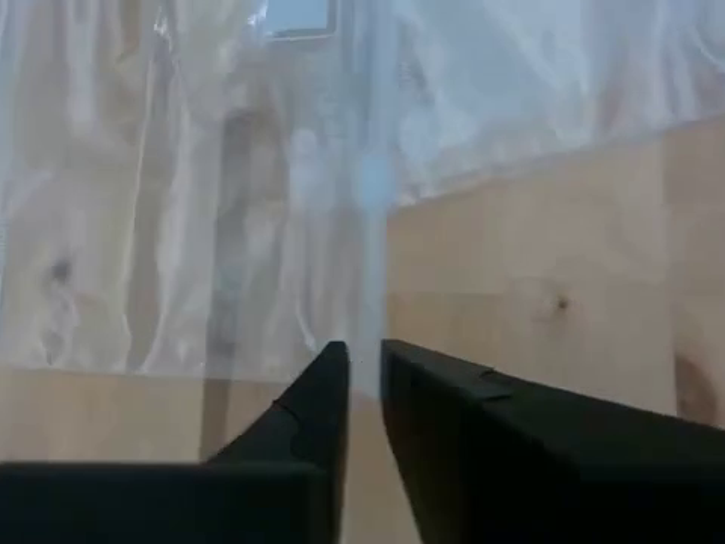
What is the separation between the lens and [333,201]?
0.15m

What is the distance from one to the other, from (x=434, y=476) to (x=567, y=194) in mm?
103

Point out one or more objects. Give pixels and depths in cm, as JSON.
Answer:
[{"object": "bag", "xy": [209, 182], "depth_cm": 15.1}]

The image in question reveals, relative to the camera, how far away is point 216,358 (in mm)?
143

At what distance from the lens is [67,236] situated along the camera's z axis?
14.9cm

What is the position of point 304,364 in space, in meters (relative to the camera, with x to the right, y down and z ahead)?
(-0.017, 0.027, 0.142)

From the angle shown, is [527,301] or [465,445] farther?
[527,301]

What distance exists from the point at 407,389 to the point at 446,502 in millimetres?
21

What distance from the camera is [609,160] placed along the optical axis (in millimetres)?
149

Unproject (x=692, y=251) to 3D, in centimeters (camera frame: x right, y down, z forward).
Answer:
(9.2, -0.6, 14.5)

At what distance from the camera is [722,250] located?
5.70 inches

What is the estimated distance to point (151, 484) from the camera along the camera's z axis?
33 mm

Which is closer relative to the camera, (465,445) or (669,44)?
(465,445)

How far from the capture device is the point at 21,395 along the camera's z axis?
0.14 m

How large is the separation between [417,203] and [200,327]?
7.5 cm

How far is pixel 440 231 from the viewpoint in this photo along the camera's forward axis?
0.15 metres

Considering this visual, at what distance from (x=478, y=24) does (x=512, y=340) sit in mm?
97
